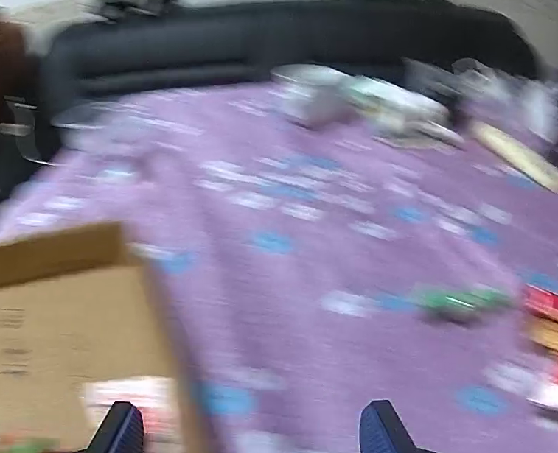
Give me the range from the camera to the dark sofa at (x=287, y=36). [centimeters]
Depth: 145cm.
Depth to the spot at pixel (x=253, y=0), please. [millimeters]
Roughly 1561mm from the viewpoint.
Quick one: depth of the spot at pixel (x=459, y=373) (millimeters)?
246mm, roughly.
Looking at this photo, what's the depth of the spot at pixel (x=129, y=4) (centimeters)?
Approximately 151cm.
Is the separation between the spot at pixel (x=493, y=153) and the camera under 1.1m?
yep
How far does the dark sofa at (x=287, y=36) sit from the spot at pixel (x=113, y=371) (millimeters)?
roughly 1415mm
